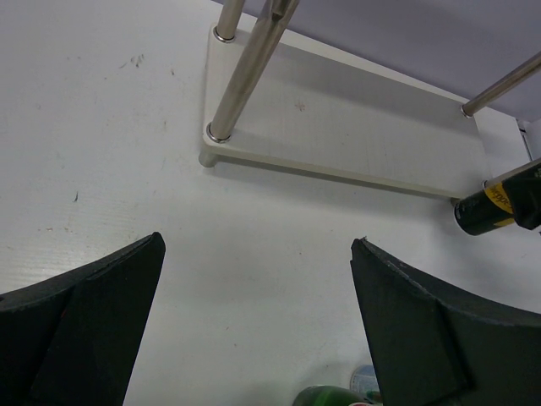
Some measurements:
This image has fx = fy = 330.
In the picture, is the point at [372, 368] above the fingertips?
No.
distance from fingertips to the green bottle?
About 26.8 cm.
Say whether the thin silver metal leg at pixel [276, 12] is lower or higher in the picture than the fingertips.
Higher.
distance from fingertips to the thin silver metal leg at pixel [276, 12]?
About 17.8 cm.
